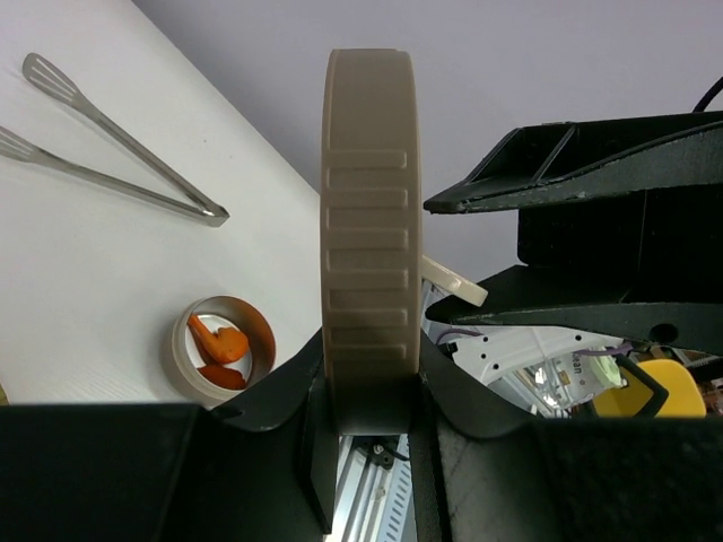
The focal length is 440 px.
Work out how far the spot at (33, 168) is from the camera's viewpoint. Measure in centimeters. Number only.
45.8
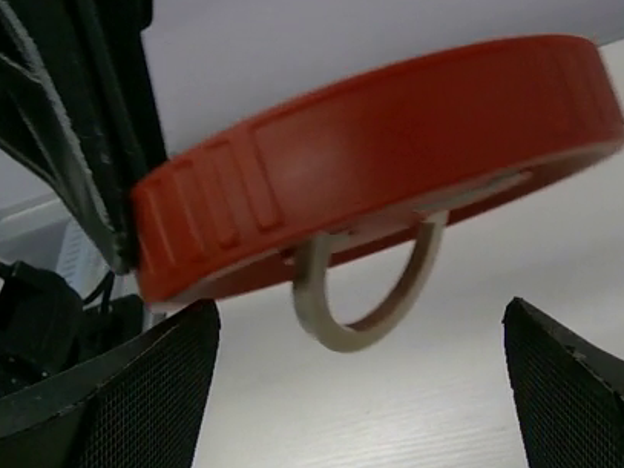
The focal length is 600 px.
Work out how far the spot at (273, 138) is from the camera's viewpoint. Measure in centimeters. Number only.
9.0
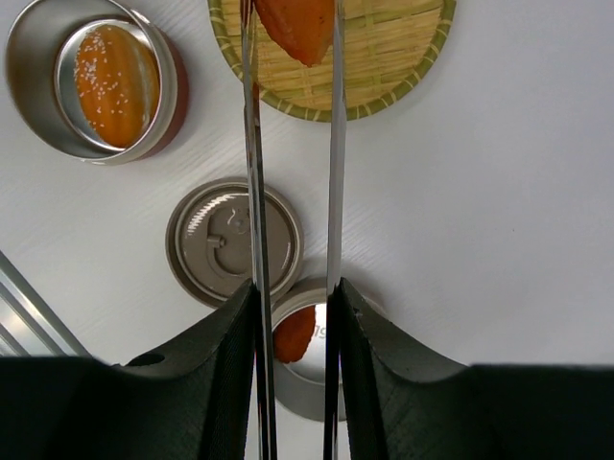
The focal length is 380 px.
Work out how far the spot at (211, 241) is from the camera's viewpoint. Measure in centimeters. Number only.
32.5
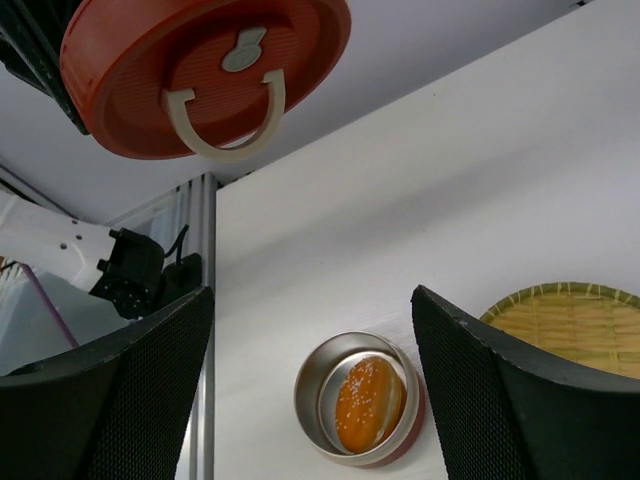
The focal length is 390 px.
Work out how far the spot at (112, 144) is from the camera's viewpoint. Measure in centimeters. Number only.
15.7
